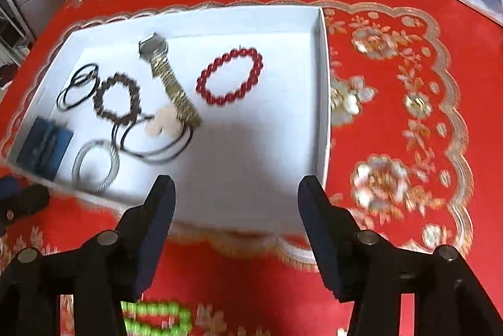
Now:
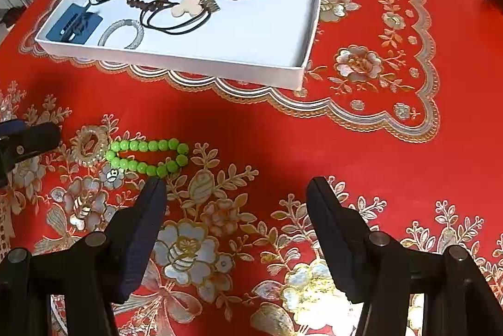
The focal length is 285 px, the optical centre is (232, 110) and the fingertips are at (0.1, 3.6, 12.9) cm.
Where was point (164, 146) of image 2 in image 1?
[165, 310]
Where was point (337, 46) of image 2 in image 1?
[353, 161]
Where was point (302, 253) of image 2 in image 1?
out of view
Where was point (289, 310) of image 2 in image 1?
out of view
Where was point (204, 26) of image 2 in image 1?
[187, 150]
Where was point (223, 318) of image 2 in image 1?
out of view
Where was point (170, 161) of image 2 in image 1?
[174, 325]
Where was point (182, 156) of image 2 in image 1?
[185, 321]
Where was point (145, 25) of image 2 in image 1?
[119, 147]
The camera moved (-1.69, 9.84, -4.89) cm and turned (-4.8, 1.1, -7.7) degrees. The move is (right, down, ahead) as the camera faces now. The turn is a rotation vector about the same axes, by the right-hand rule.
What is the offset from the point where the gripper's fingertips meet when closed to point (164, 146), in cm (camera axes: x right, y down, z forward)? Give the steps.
Match in image 1: (165, 310)
Lens distortion: too large to triangulate
Estimated depth ≈ 23.1 cm
Right of the camera = (x − centre x) × depth ÷ focal length = (164 − 232) × 23.1 ÷ 285 = -5.5 cm
Down from the camera = (y − centre y) × depth ÷ focal length = (146 − 110) × 23.1 ÷ 285 = 2.9 cm
Offset = (right, down, depth) − fingertips = (-5.5, 2.9, 23.1) − (0.1, 3.6, 12.9) = (-5.6, -0.7, 10.2) cm
Between the fingers? no
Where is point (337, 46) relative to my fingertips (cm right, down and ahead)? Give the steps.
Match in image 1: (353, 161)
Lens distortion: too large to triangulate
Estimated depth ≈ 26.2 cm
Right of the camera ≈ 10.3 cm
Down from the camera ≈ -6.3 cm
Offset = (right, down, depth) − fingertips = (10.3, -6.3, 26.2) − (0.1, 3.6, 12.9) = (10.2, -9.9, 13.3) cm
Between the fingers? no
